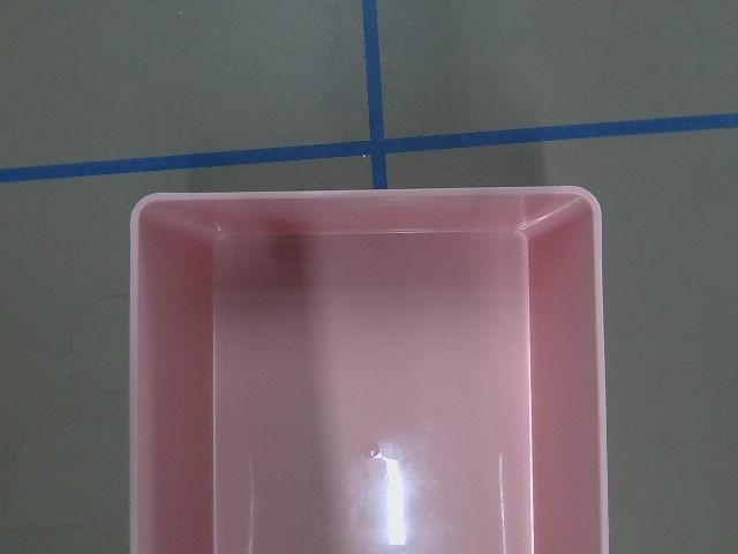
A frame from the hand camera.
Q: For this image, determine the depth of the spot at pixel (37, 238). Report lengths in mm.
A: about 391 mm
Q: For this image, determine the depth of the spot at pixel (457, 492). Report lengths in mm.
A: about 370 mm
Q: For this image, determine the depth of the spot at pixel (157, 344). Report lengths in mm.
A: about 303 mm
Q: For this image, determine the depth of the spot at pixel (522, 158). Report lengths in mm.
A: about 379 mm
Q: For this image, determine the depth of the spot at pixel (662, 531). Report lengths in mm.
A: about 369 mm
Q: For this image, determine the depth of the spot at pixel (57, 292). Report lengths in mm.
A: about 389 mm
